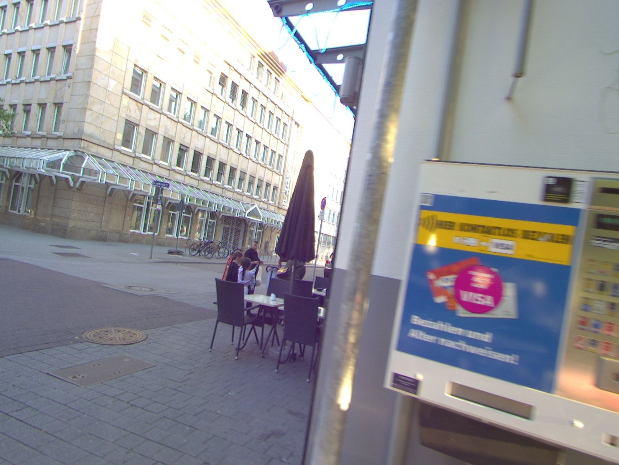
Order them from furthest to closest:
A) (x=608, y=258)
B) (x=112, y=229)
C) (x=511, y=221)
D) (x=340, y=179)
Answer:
(x=340, y=179) → (x=112, y=229) → (x=511, y=221) → (x=608, y=258)

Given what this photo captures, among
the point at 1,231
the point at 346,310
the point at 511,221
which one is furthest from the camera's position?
the point at 1,231

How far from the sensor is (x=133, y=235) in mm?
22416

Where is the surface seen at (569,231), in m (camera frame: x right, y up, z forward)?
(1.04, 0.00, 1.58)

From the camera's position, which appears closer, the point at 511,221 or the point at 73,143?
the point at 511,221

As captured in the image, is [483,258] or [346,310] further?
[346,310]

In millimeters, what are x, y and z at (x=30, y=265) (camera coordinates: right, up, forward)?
(-7651, -876, 10110)

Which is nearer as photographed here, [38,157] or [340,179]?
[38,157]

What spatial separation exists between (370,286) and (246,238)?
23.6 metres

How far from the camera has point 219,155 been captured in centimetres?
2881

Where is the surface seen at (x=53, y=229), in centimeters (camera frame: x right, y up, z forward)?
(-1321, 16, 1911)

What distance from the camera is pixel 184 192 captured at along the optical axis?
79.5 feet

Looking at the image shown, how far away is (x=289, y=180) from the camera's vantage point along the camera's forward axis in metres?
40.4

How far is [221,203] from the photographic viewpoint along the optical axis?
28.1 meters

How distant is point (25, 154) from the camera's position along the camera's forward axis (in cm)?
1911

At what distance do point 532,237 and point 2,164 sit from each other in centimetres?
2431

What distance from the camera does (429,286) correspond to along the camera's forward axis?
1.72m

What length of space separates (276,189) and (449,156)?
1425 inches

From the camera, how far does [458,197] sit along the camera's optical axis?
5.61 feet

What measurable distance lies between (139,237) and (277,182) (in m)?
17.2

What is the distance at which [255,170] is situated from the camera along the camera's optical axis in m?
33.7

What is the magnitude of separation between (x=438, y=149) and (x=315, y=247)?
3.14 meters

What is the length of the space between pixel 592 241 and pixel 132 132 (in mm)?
24317
